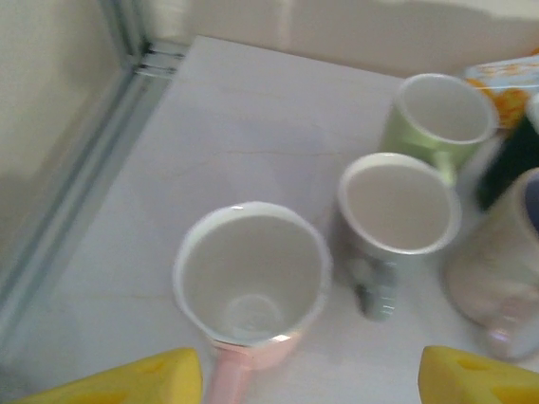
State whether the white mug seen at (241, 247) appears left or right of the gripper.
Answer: left
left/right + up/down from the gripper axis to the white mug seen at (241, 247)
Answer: Go 4.2 centimeters left and 4.2 centimeters down.
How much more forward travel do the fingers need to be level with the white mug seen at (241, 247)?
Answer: Roughly 13.8 centimeters ahead of the tips.
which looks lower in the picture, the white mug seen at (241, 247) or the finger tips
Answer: The finger tips are lower in the picture.
